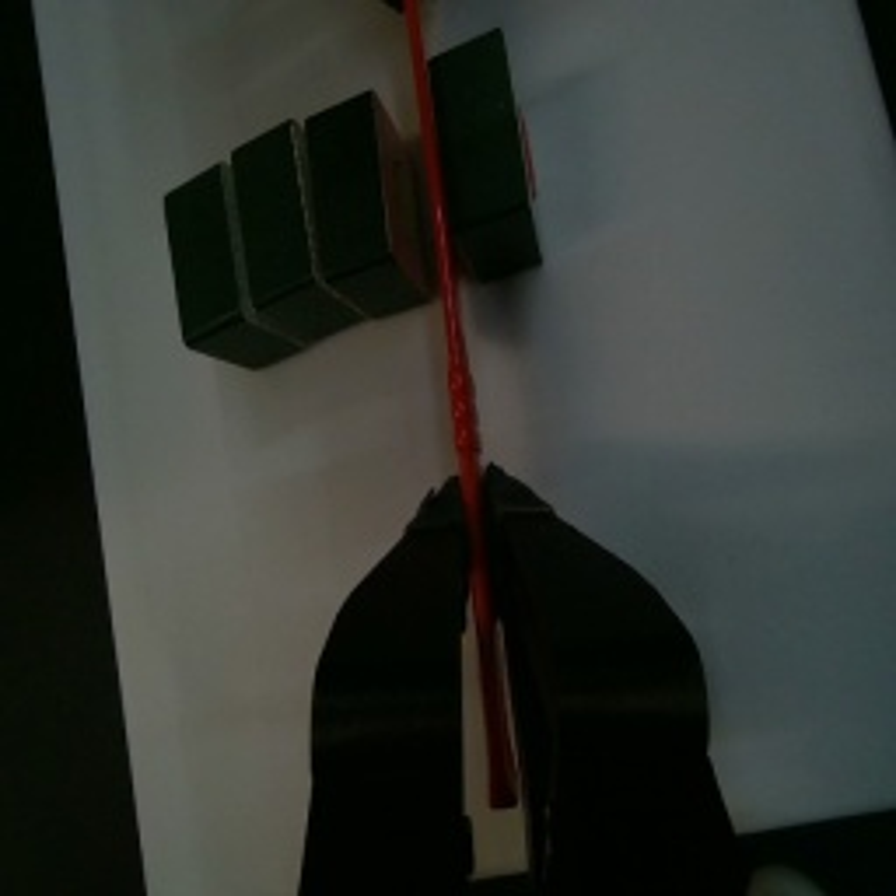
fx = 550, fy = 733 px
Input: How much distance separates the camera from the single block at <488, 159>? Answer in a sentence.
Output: The camera is separated from the single block at <488, 159> by 0.137m.
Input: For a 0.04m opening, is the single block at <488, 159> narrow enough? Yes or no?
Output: yes
